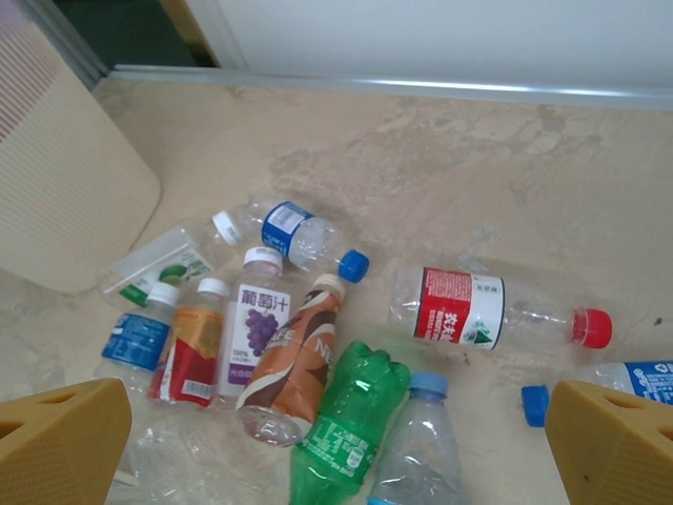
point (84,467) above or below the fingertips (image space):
Below.
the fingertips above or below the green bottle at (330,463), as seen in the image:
Above.
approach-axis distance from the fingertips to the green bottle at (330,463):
13.2 cm.
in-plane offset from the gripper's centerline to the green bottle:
0.5 cm to the left, then 20.4 cm down.
